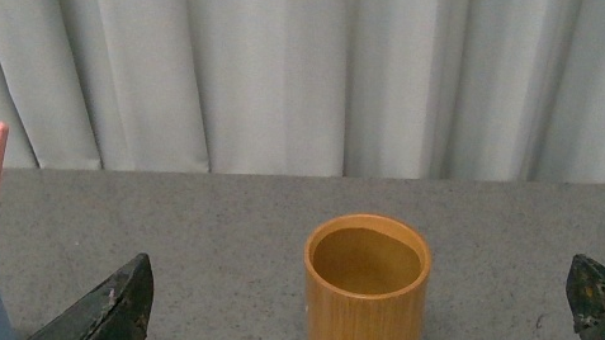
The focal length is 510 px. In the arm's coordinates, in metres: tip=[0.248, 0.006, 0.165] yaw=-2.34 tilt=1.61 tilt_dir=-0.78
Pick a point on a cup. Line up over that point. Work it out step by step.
Cup: pixel (368, 263)
Spot straight below the gripper: below the image
Gap right in the image ~ 0.031 m
Gap up in the image ~ 0.218 m
Image right, in the arm's axes = (cos(yaw), sin(yaw)) = (cos(-2.34), sin(-2.34)) = (-0.696, -0.718)
Image up, in the arm's axes = (-sin(yaw), cos(yaw)) = (0.718, -0.696)
Move = gap right * image right + gap up * image up = 0.031 * (-0.696, -0.718) + 0.218 * (0.718, -0.696) = (0.135, -0.174) m
Target = tip + move = (0.248, 0.006) + (0.135, -0.174) = (0.383, -0.168) m
Distance to move = sqrt(0.135**2 + (-0.174)**2) = 0.220 m
Already lined up (within 0.02 m)? 0.220 >= 0.02, so no
